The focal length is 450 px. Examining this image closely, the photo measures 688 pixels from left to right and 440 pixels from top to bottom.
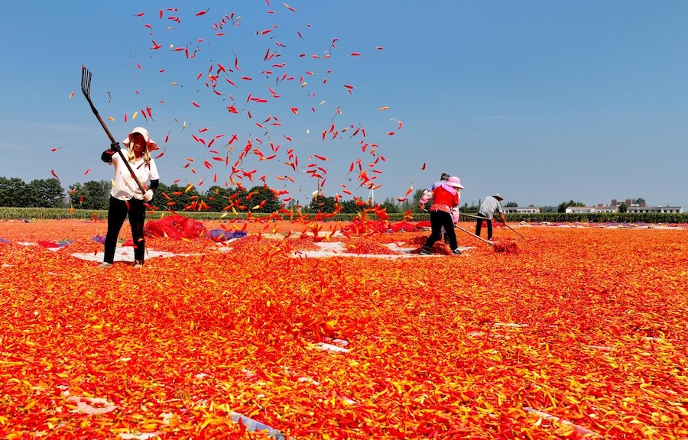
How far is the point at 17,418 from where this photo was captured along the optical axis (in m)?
2.12

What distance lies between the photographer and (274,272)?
5.75m

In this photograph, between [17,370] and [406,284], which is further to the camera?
[406,284]

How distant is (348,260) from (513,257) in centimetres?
316

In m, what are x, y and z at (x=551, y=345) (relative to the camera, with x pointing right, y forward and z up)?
(1.51, 3.30, -0.91)

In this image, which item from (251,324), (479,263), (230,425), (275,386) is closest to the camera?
(230,425)

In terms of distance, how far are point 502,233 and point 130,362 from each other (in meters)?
16.8

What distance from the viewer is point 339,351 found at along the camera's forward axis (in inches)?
124

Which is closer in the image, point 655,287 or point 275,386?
point 275,386

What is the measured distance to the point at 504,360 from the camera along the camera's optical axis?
297 cm

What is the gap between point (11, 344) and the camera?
311 cm

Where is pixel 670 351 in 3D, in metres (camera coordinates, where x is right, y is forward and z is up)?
(2.30, 3.19, -0.92)

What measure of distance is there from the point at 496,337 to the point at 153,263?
516cm

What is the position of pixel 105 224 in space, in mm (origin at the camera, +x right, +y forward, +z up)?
(-11742, 22297, -207)

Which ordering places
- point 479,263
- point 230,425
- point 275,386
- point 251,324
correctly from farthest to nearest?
point 479,263 → point 251,324 → point 275,386 → point 230,425

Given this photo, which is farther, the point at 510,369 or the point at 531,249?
the point at 531,249

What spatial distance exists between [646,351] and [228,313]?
10.3 ft

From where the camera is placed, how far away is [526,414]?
2.20 meters

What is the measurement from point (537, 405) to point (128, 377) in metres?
2.22

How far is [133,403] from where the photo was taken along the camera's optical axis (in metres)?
2.27

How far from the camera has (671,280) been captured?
574cm

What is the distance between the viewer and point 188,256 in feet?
26.1

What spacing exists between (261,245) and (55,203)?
4644 cm
